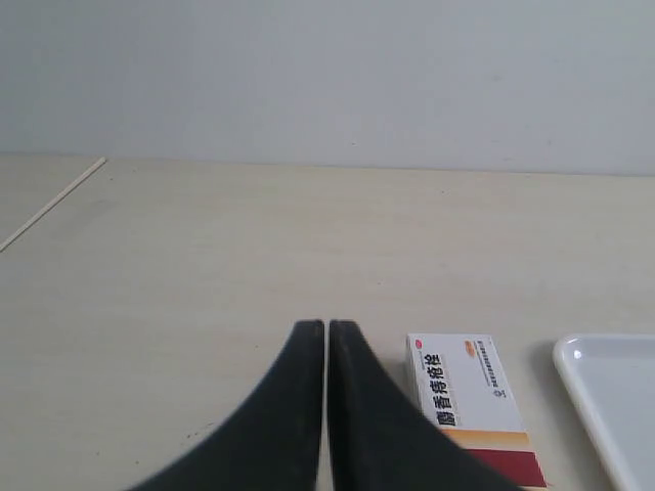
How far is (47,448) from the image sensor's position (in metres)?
0.310

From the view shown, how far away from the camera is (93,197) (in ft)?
1.968

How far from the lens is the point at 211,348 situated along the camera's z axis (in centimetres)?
38.3

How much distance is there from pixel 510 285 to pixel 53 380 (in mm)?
368

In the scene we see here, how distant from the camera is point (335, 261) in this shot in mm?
481

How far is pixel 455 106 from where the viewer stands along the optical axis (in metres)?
0.616

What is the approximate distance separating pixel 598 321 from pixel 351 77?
374 mm

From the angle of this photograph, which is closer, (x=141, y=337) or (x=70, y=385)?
(x=70, y=385)

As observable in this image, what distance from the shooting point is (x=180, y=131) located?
0.666 metres

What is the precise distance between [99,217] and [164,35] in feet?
0.746

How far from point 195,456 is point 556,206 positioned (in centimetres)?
58.1

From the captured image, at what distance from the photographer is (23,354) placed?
0.379 m

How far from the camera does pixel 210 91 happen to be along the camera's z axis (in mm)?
633

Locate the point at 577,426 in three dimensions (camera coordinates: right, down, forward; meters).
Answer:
(0.159, 0.128, 0.321)

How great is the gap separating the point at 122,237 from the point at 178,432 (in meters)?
0.261

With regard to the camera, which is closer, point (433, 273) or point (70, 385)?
point (70, 385)

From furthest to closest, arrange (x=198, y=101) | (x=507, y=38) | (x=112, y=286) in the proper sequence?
(x=198, y=101) > (x=507, y=38) > (x=112, y=286)

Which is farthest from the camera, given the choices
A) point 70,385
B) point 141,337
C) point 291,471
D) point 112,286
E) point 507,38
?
point 507,38

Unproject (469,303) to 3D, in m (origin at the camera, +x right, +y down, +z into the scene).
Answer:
(0.121, 0.068, 0.425)

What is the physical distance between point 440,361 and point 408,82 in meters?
0.382

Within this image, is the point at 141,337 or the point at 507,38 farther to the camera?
the point at 507,38

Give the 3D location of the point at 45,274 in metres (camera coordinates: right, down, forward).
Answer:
(-0.256, 0.047, 0.466)

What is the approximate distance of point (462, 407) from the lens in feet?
0.945
